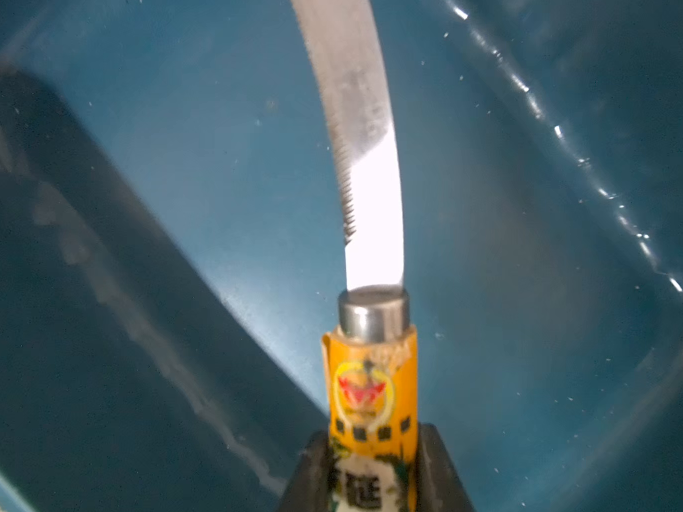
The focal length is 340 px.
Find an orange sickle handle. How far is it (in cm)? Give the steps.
Location: (369, 372)
Opposite edges: (330, 444), (417, 440)
Apparent size = √((417 − 330)² + (444 − 440)²) = 87 px
Physical size ≈ 1.9 cm
Depth = focal length × physical size ÷ apparent size = 340 × 1.9 ÷ 87 = 7.4 cm
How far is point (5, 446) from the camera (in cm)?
10.2
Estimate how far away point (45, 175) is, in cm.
15.8
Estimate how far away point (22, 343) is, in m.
0.13
